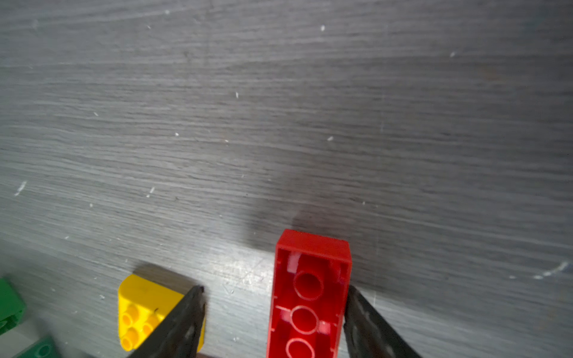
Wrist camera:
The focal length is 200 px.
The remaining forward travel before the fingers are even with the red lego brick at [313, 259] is 0.2 inches.
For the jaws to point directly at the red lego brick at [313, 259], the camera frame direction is up.
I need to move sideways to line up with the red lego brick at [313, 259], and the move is 0.7 inches right.
